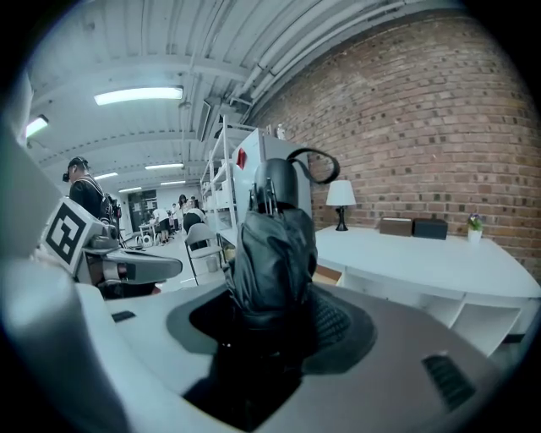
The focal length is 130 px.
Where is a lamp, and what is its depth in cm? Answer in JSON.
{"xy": [341, 196], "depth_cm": 80.3}
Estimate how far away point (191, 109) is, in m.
1.747
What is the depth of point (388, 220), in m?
0.636
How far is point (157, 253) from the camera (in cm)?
267.6
